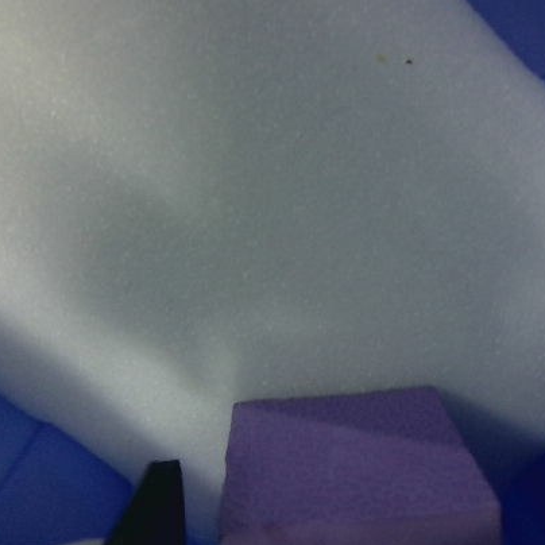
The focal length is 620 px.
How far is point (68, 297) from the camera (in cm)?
17.6
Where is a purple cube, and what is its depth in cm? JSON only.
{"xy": [351, 478], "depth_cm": 14.3}
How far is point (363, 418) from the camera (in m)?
0.17
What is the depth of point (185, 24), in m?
0.16
